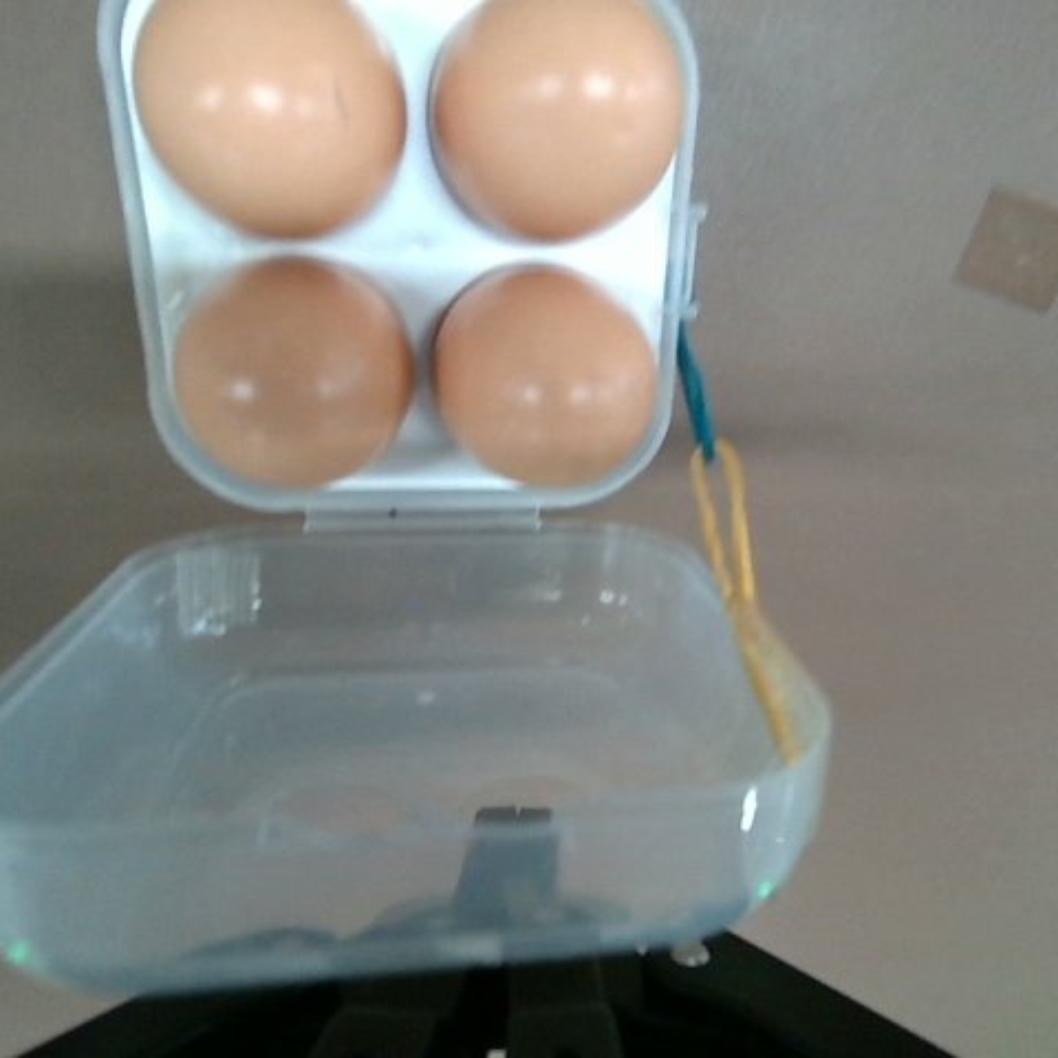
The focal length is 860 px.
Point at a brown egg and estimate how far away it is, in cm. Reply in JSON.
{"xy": [272, 111], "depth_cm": 12.9}
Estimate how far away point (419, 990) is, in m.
0.10
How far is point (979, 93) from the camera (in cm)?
19.8
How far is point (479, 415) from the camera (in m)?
0.15
